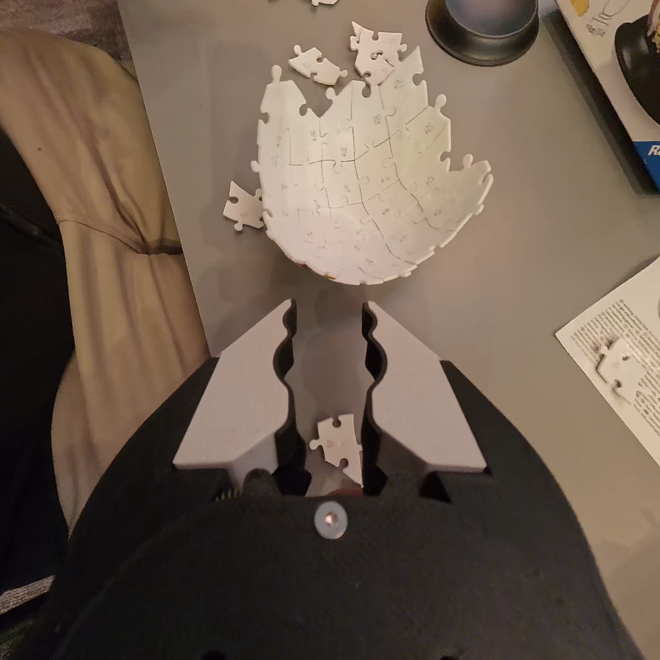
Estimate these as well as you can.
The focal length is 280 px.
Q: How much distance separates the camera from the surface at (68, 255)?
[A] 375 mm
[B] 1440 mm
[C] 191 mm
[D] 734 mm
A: [C]
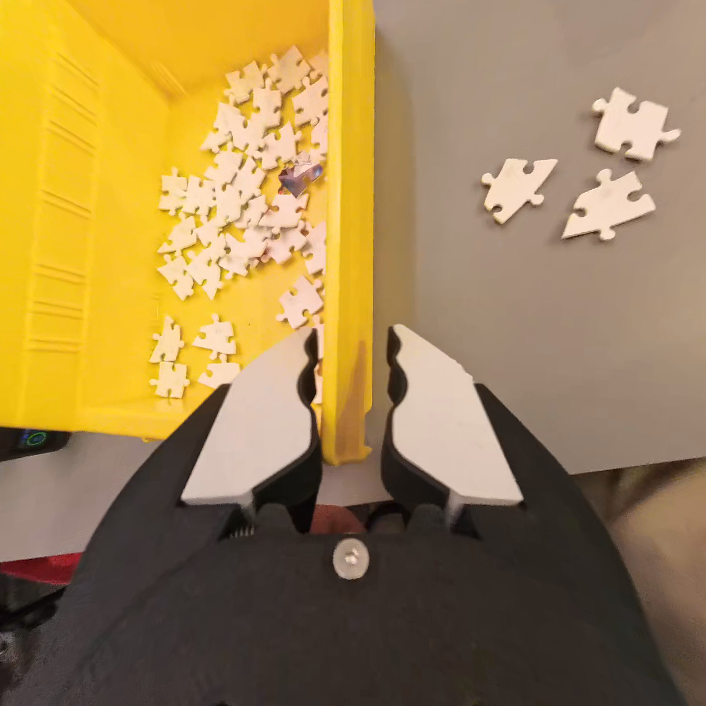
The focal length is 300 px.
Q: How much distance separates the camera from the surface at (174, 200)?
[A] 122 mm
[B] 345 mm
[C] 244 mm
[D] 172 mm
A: [C]
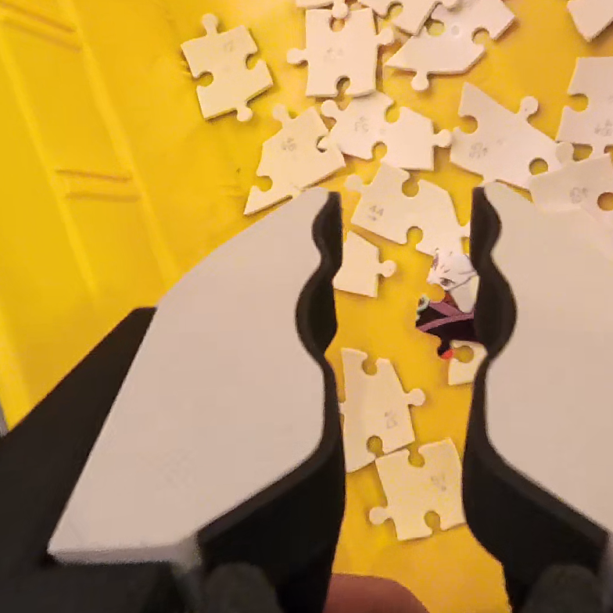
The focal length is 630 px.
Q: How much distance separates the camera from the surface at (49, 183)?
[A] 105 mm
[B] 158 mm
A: [B]
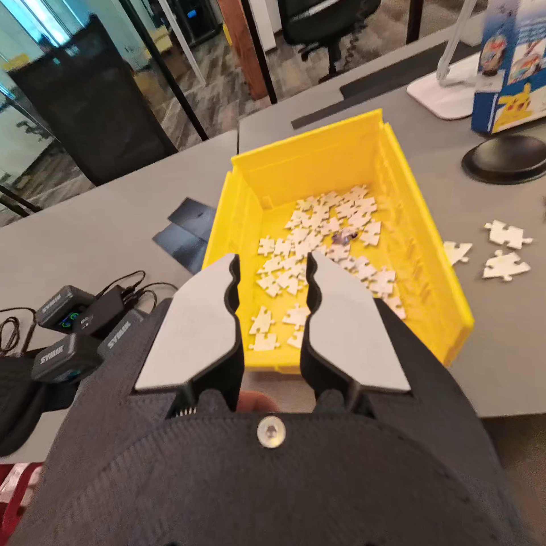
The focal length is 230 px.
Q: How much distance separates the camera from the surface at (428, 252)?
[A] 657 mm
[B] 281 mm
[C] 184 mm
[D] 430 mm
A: [C]
